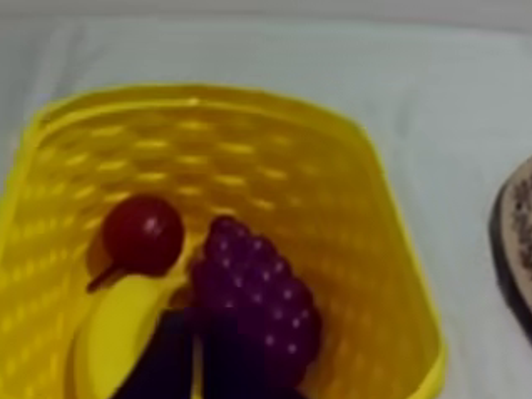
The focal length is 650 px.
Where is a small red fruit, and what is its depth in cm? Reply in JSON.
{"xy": [143, 236], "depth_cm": 36.6}
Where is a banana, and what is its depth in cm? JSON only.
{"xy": [114, 339], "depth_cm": 32.8}
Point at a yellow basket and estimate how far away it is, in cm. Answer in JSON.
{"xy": [191, 101], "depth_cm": 37.4}
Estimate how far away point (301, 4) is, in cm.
70.7
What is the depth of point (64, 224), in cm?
36.1
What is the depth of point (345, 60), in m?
0.63
